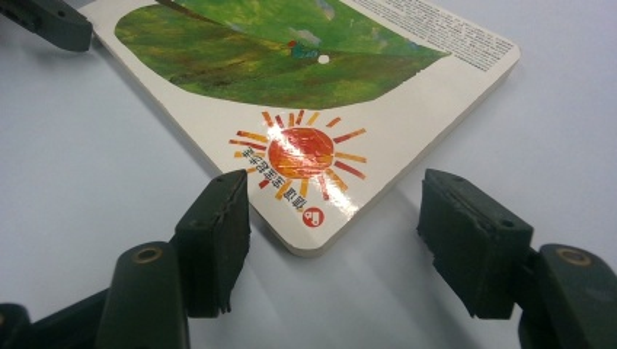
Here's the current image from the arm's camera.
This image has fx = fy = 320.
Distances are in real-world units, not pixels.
How far would I have to move to get from pixel <358, 23> to pixel <138, 162> in a straight line? Tell me briefly.
About 0.112 meters.
Based on this photo, what's the distance between pixel <466, 124> and pixel <507, 198>? Tell me briefly.
0.034 meters or so.
is the camera less than 0.3 meters away from pixel <358, 23>
Yes.
From the camera, how far is pixel <495, 101>? Tell me briefly.
About 0.134 meters from the camera.
Depth reading at pixel <384, 287>? Tell me briefly.
0.098 meters or so.
In this picture, how far from the camera is pixel <466, 124>? Tell me briefly.
About 0.129 meters from the camera.
How far does the camera sit from pixel <507, 198>? Answer in a sentence.
The depth is 0.111 meters.
Give me the depth of pixel <138, 162>. Answer in a sentence.
It's about 0.128 meters away.
